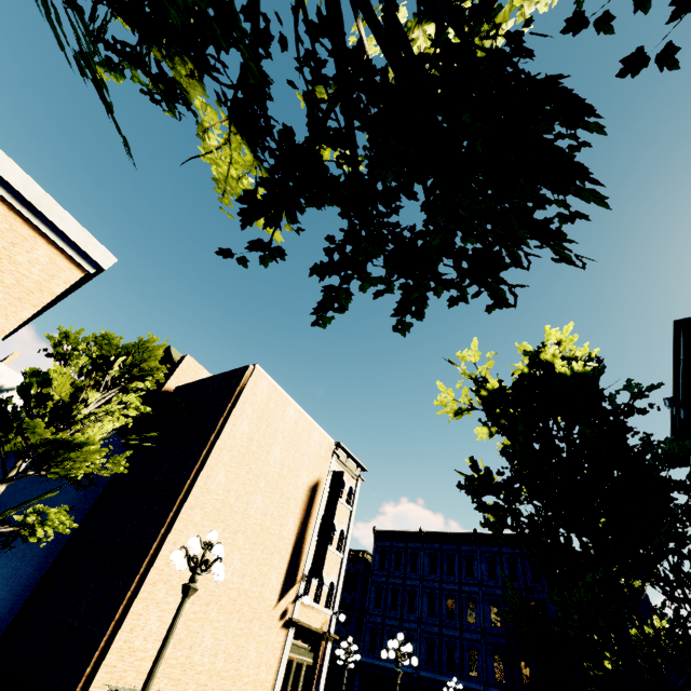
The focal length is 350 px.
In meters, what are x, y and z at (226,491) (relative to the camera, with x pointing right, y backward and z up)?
(-4.72, -13.67, -5.79)

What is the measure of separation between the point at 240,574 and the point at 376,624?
76.0 ft

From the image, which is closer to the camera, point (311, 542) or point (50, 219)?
point (50, 219)

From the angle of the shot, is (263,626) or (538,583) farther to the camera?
(538,583)

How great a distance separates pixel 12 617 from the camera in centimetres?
1239

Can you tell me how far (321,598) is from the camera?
659 inches

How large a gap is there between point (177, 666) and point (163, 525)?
13.6ft

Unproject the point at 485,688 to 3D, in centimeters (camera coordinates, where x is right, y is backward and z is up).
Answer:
(945, -2336, -2318)

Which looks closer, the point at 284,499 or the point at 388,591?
the point at 284,499

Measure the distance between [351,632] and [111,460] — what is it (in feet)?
99.6

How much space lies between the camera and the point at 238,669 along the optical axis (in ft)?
40.5

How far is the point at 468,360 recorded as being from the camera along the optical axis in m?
10.5

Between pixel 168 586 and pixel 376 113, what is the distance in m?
14.1

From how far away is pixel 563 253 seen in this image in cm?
161

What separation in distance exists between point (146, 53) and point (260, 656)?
58.3 ft

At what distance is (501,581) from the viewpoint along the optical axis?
27.2 metres

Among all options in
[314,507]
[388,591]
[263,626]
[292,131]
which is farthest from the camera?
[388,591]

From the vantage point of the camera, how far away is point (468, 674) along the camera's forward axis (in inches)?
970

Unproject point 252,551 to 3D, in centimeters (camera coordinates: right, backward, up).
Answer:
(-379, -1402, -834)

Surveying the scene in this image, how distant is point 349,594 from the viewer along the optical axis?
33.5m

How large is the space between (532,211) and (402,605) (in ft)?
119

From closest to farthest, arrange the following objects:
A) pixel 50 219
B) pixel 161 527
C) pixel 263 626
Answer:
1. pixel 50 219
2. pixel 161 527
3. pixel 263 626

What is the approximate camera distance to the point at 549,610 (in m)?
24.8
